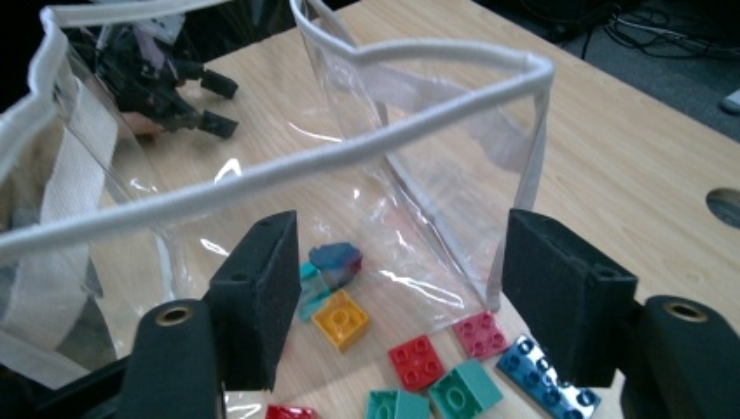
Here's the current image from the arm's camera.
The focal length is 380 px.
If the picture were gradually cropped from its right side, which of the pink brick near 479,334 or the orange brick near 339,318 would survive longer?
the orange brick
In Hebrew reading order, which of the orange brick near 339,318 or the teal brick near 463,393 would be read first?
the teal brick
